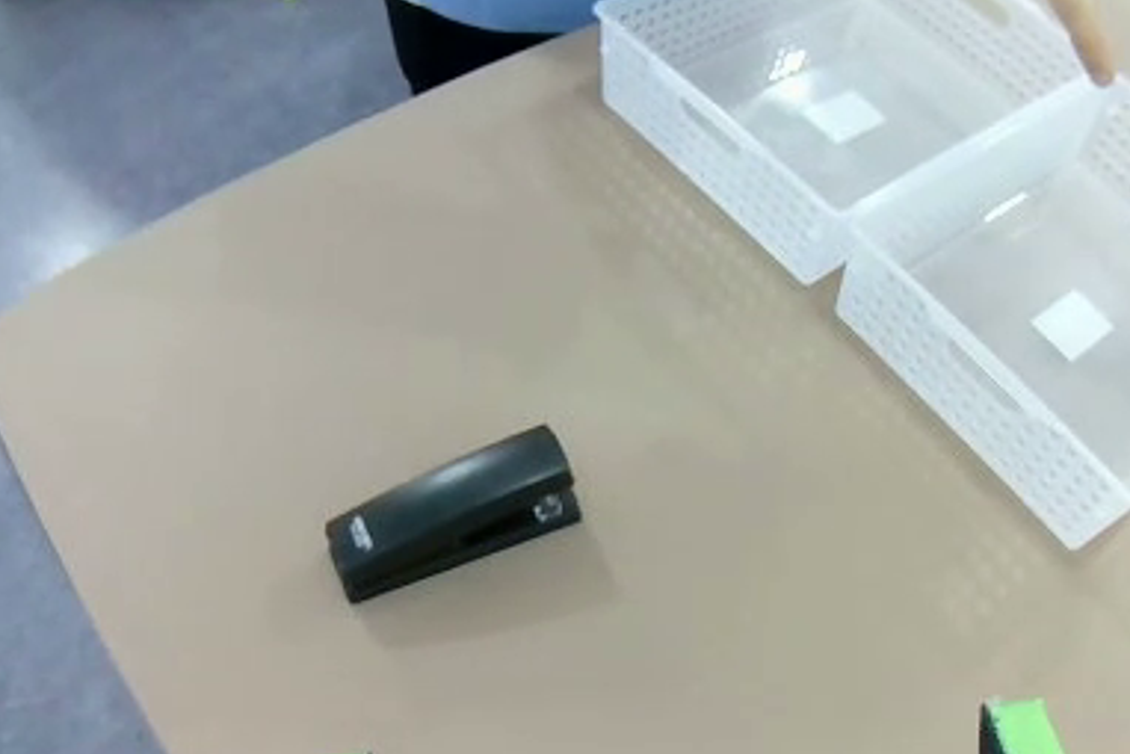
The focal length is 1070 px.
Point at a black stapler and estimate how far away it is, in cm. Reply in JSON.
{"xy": [501, 495], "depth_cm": 47.9}
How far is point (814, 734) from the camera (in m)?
0.482
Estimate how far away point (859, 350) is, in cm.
59.8
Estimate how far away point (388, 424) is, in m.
0.544
